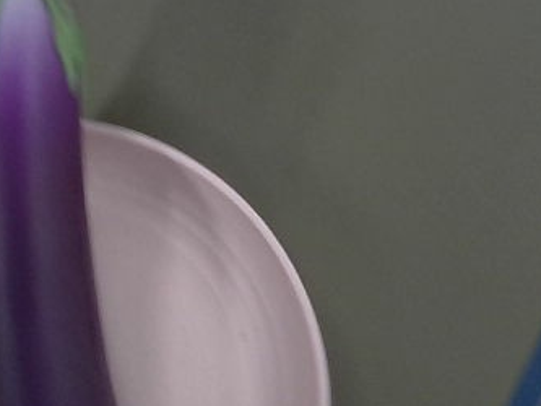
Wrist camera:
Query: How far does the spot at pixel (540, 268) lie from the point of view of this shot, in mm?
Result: Looks like 274 millimeters.
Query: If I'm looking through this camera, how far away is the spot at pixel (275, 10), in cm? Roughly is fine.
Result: Depth: 29 centimeters.
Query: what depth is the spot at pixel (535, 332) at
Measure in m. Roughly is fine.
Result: About 0.27 meters.
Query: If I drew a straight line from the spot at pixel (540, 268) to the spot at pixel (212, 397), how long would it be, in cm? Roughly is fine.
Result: Approximately 12 centimeters.
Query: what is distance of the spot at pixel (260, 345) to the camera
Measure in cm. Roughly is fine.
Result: The spot at pixel (260, 345) sits about 26 centimeters away.
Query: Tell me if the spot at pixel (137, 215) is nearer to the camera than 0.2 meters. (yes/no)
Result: no
